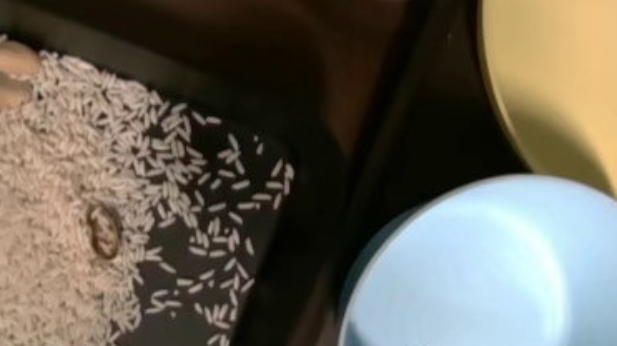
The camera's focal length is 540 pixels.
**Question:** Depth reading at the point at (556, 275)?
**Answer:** about 23.0 centimeters

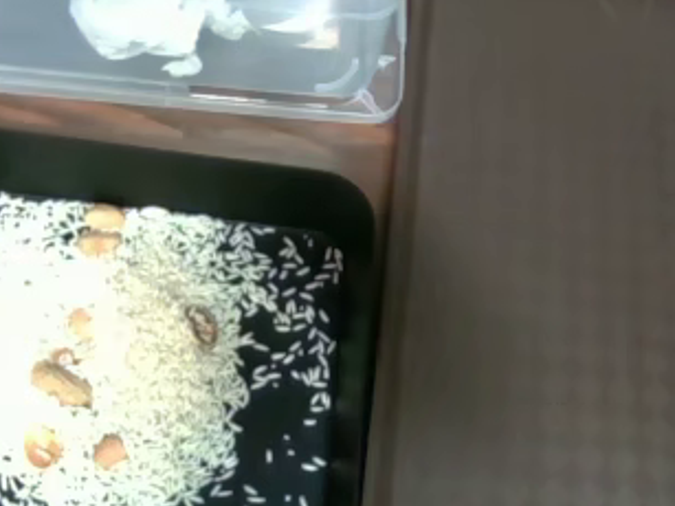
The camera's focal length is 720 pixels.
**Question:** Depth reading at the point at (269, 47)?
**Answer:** about 35.7 centimeters

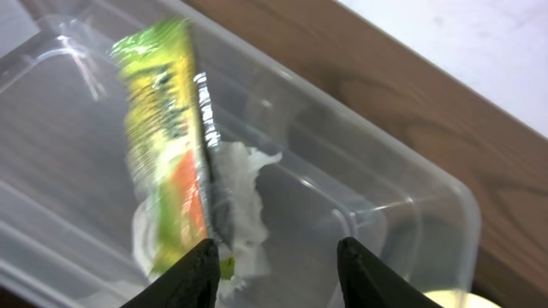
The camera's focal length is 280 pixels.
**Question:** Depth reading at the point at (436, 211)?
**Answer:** about 25.9 centimeters

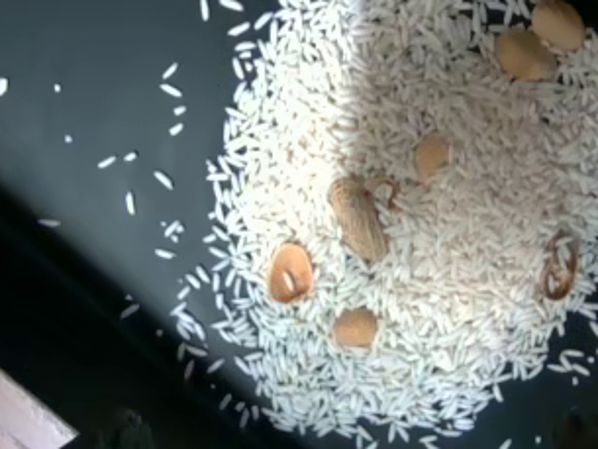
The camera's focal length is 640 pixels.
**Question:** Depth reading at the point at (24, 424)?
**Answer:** about 22.1 centimeters

